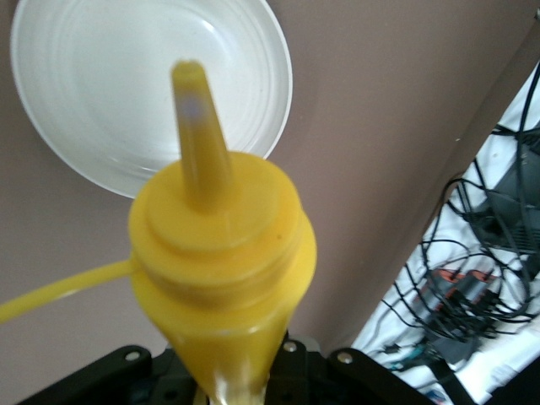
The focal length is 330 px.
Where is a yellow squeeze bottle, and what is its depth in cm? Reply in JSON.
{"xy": [224, 255], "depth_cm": 6.6}
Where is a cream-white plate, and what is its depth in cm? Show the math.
Location: (93, 61)
Endpoints: (21, 98), (290, 98)
Apparent span = 290 − 21 = 269 px
True span ≈ 20.3 cm
Distance = focal length × true span ÷ apparent span = 330 × 20.3 ÷ 269 = 24.9 cm
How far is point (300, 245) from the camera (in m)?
0.080
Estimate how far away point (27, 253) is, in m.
0.332
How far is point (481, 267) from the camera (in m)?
0.561
